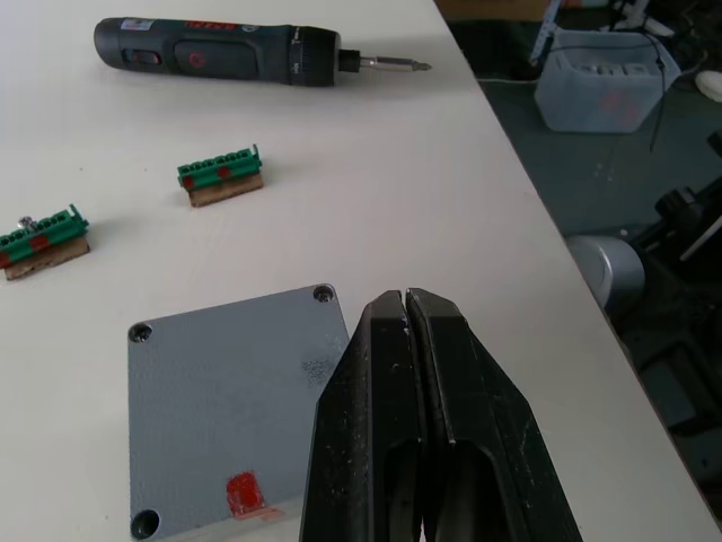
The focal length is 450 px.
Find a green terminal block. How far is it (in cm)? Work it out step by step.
Position in the image: (63, 226)
Edges: (34, 222), (45, 248)
Span in pixels = sqrt((45 - 34)^2 + (248 - 222)^2) = 28 px
Real span ≈ 1.4 cm
Depth = focal length * real span / span in pixels = 450 * 1.4 / 28 = 22.5 cm
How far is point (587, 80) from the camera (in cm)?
113.6
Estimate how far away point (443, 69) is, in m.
0.342
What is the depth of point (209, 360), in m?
0.153
